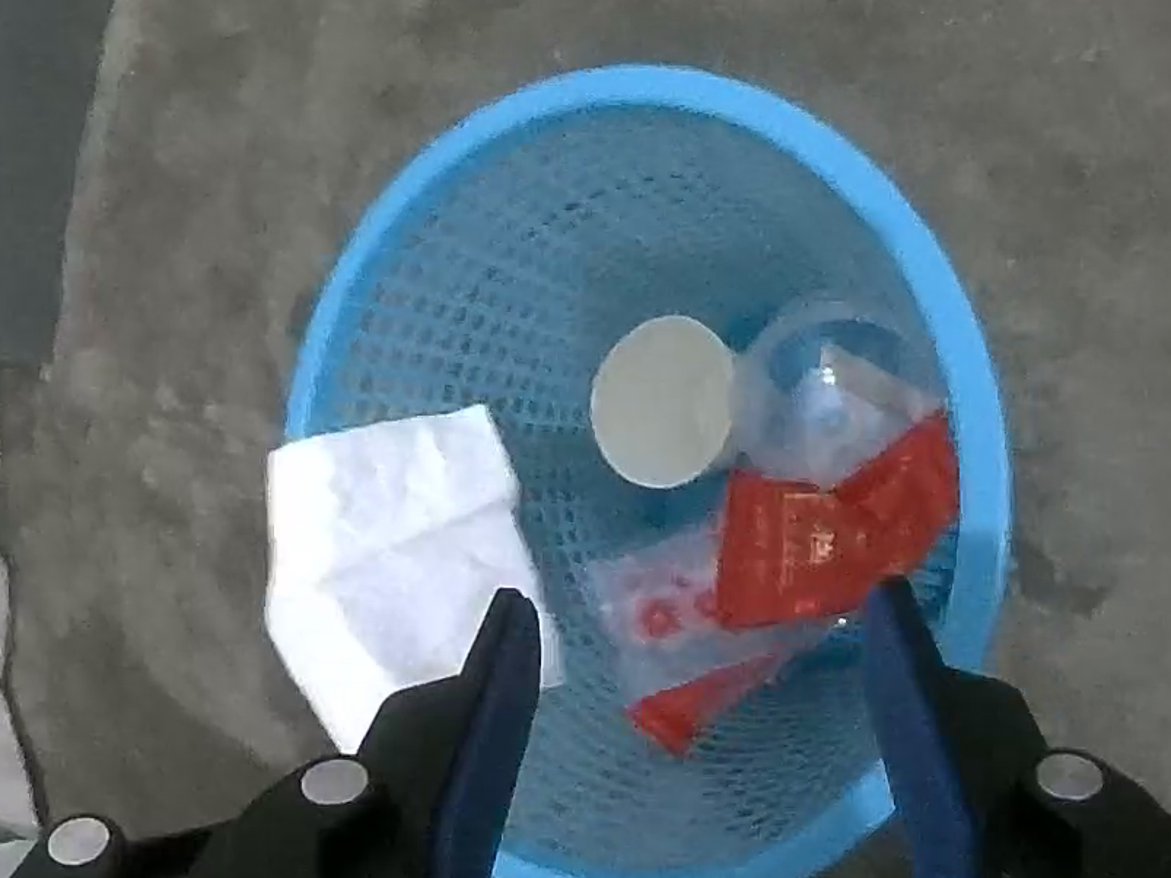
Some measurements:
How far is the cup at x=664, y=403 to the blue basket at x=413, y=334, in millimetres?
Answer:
112 millimetres
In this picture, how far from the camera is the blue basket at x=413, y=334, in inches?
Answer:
13.1 inches
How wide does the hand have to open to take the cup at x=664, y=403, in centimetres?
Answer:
6.6 centimetres
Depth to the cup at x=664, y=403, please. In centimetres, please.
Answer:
38.7 centimetres
